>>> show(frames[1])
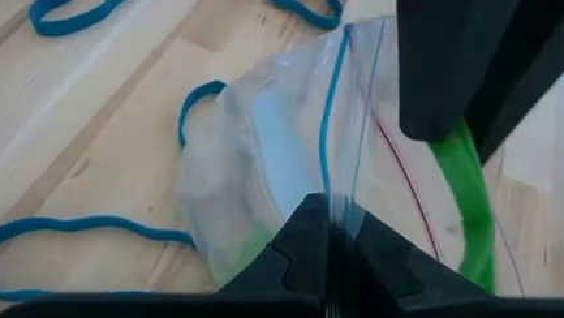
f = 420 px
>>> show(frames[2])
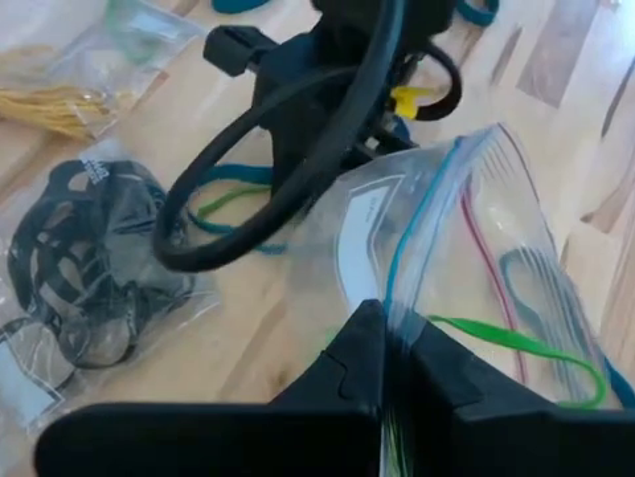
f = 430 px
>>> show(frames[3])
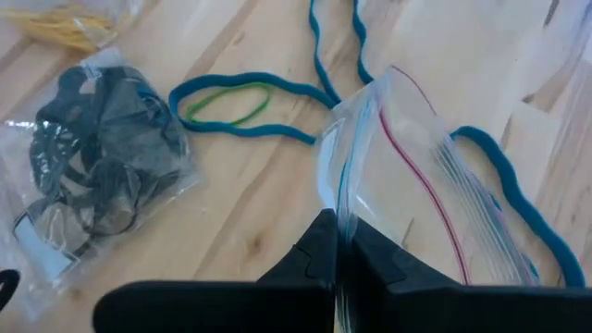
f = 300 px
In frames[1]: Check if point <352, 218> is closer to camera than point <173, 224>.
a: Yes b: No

a

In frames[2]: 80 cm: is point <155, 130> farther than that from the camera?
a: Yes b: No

b

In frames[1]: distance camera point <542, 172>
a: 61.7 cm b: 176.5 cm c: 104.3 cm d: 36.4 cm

d

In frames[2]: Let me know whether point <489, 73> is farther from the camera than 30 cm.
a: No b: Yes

b

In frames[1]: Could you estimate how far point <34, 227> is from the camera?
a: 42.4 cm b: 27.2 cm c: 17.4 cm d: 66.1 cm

b

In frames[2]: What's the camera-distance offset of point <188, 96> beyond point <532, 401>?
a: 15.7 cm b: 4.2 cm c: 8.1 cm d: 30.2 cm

d

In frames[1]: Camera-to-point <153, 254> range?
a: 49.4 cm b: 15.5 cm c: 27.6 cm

c

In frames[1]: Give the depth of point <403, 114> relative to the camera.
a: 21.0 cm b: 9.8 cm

b

